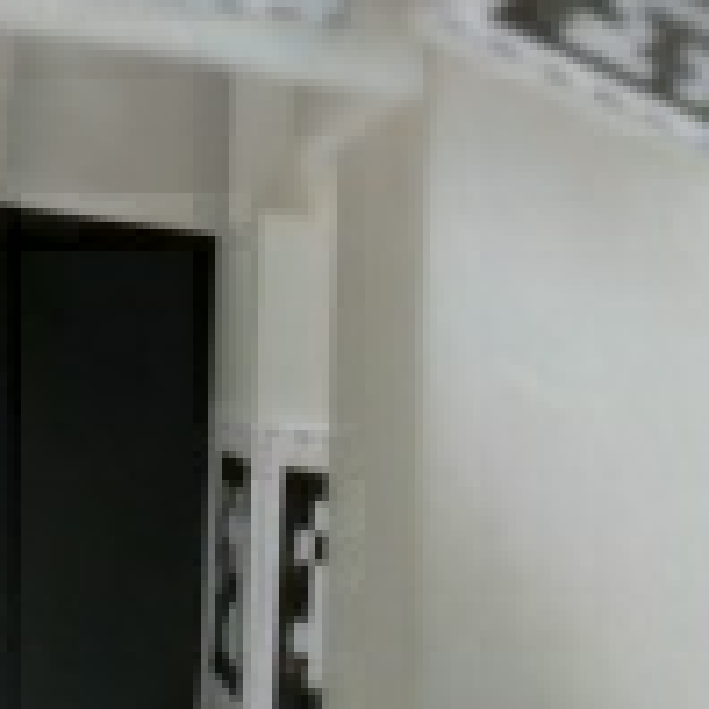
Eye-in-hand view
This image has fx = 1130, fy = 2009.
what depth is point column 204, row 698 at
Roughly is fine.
21 cm.
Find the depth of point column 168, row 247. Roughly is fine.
20 cm.
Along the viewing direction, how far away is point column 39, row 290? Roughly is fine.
20 cm.
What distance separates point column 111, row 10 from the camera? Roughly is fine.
9 cm.
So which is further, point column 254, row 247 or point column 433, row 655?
Point column 254, row 247.
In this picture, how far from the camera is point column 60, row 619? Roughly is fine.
21 cm.
